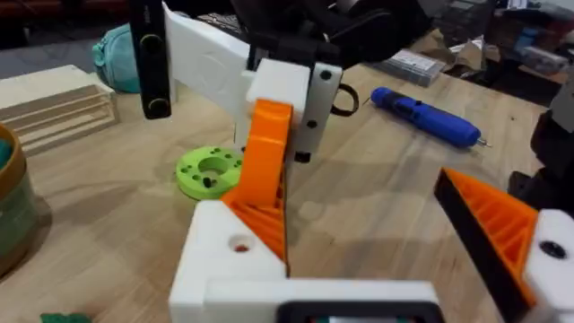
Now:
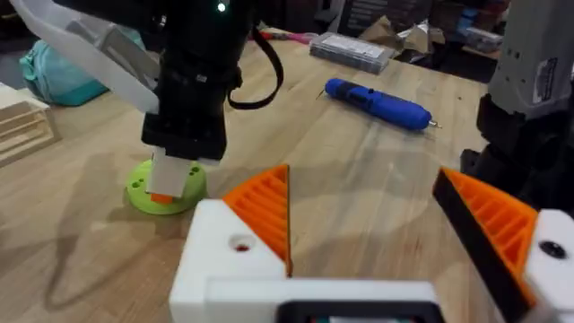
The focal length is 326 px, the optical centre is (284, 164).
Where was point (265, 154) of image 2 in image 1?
hidden
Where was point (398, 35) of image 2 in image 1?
[450, 49]
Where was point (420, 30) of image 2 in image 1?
[474, 46]
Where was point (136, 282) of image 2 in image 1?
[178, 260]
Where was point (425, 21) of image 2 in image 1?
[480, 37]
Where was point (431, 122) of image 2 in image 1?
[480, 140]
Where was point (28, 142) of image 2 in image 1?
[92, 121]
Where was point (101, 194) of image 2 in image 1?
[152, 176]
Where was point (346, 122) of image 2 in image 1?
[390, 131]
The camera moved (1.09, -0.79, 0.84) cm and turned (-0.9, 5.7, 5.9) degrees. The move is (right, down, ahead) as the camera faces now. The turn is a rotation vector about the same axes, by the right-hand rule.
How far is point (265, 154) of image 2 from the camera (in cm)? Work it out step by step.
In image 1: hidden, so can't triangulate
Depth by eye ≈ 48.0 cm
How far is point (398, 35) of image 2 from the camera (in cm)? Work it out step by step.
In image 1: (450, 49)
Lens distortion: small
Without the rotation = (450, 49) rotated by (0.9, -5.7, -5.9) degrees = (400, 34)
Parallax in x = 400 − 398 = 2 px, too small to triangulate
Depth by eye ≈ 149.9 cm
